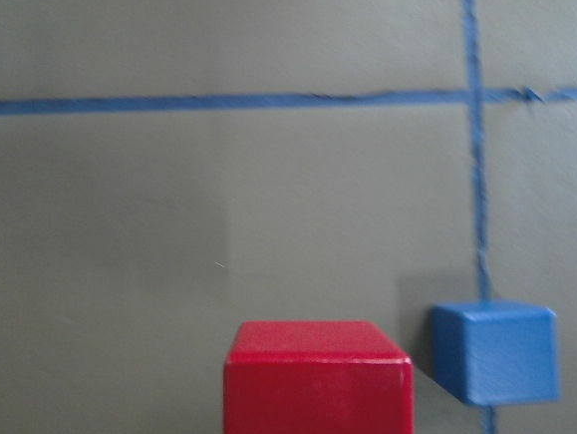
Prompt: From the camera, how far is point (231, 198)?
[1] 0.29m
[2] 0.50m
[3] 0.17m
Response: 1

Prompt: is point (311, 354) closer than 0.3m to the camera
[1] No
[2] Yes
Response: 2

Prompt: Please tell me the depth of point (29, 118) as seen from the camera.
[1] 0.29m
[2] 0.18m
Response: 1

